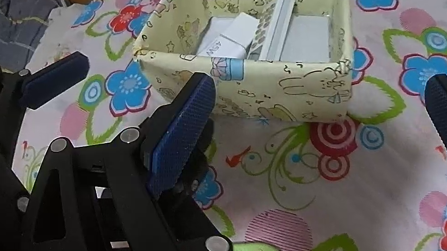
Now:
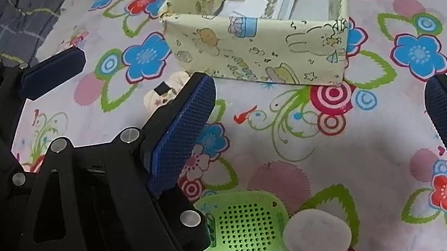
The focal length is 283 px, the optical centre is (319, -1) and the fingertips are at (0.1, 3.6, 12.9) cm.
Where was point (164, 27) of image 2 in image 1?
[141, 65]
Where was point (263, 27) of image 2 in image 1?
[251, 71]
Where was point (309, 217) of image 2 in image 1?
out of view
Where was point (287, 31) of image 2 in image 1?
[280, 76]
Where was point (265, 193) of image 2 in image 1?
[264, 245]
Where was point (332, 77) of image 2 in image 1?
[334, 115]
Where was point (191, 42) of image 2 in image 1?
[172, 81]
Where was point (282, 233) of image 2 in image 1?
out of view
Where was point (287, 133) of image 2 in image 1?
[285, 178]
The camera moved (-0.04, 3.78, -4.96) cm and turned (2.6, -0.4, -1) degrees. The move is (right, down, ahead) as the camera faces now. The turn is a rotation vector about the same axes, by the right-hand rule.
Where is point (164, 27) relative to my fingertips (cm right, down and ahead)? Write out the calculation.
In image 1: (141, 65)
Lens distortion: too large to triangulate
Depth by eye: about 26.2 cm
Right of the camera: about -16.1 cm
Down from the camera: about 2.9 cm
From the fingertips = (right, down, depth) - fingertips = (-16.1, 2.9, 26.2) - (0.1, 3.6, 12.9) = (-16.2, -0.7, 13.3) cm
Between the fingers? no
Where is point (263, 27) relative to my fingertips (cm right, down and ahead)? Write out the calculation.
In image 1: (251, 71)
Lens distortion: small
Corrected for the turn = (251, 71) rotated by (-2.6, 0.4, 1) degrees = (251, 84)
Disparity in y = 84 - 27 = 57 px
Pixels from centre = 84 - (-1) = 85 px
Depth = (focal length * move down - pixels from centre * move ahead) / disparity = (283 * 3.78 - 85 * (-4.96)) / 57 = (1069.74 - (-421.6)) / 57 = 1491.34 / 57 = 26.2 cm
Right of the camera = (x - centre x) * depth / focal length = (263 - 319) * 26.2 / 283 = -5.2 cm
Down from the camera = (y - centre y) * depth / focal length = (27 - (-1)) * 26.2 / 283 = 2.6 cm
From the fingertips = (right, down, depth) - fingertips = (-5.2, 2.6, 26.2) - (0.1, 3.6, 12.9) = (-5.3, -1.0, 13.3) cm
Between the fingers? no
